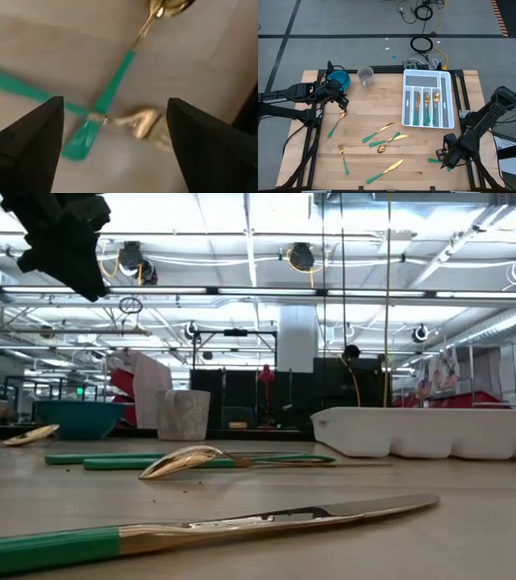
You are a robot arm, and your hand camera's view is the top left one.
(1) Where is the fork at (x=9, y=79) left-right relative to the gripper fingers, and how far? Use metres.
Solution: Close to 0.062 m to the left.
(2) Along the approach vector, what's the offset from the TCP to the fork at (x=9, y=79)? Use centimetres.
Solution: Around 4.8 cm to go.
